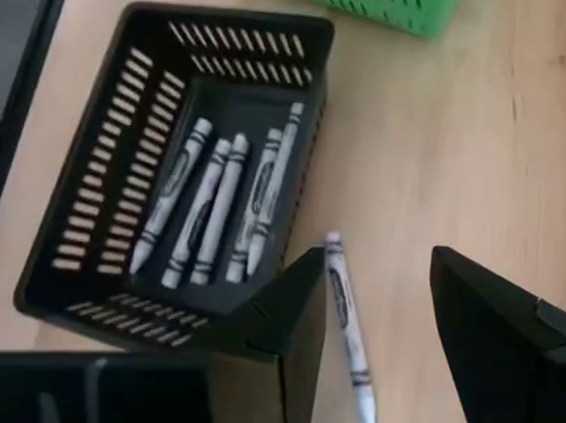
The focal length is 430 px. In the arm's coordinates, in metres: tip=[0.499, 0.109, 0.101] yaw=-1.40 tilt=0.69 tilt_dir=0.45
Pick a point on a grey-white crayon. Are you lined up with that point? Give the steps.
Grey-white crayon: pixel (346, 314)
Where the gripper would land if lowered straight down: (410, 289)
Gap right in the picture: about -0.031 m
Gap up in the picture: about -0.011 m
Picture right, in the arm's axes = (cos(yaw), sin(yaw)) = (cos(-1.40), sin(-1.40)) = (0.170, -0.985)
Picture up, in the arm's axes = (-sin(yaw), cos(yaw)) = (0.985, 0.170)
Move = gap right * picture right + gap up * picture up = -0.031 * (0.170, -0.985) + (-0.011) * (0.985, 0.170) = (-0.016, 0.029) m
Goal = tip + move = (0.499, 0.109) + (-0.016, 0.029) = (0.483, 0.138) m
Length of the move = sqrt((-0.016)^2 + 0.029^2) = 0.033 m
Lined up (within 0.02 m)? 0.033 >= 0.02, so no
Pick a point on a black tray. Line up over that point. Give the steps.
Black tray: pixel (81, 258)
Where the gripper would land if lowered straight down: (410, 289)
Gap right in the picture: about -0.156 m
Gap up in the picture: about 0.014 m
Picture right, in the arm's axes = (cos(yaw), sin(yaw)) = (cos(-1.40), sin(-1.40)) = (0.170, -0.985)
Picture up, in the arm's axes = (-sin(yaw), cos(yaw)) = (0.985, 0.170)
Move = gap right * picture right + gap up * picture up = -0.156 * (0.170, -0.985) + 0.014 * (0.985, 0.170) = (-0.013, 0.156) m
Goal = tip + move = (0.499, 0.109) + (-0.013, 0.156) = (0.486, 0.265) m
Length of the move = sqrt((-0.013)^2 + 0.156^2) = 0.157 m
Lined up before moving (within 0.02 m)? 0.157 >= 0.02, so no
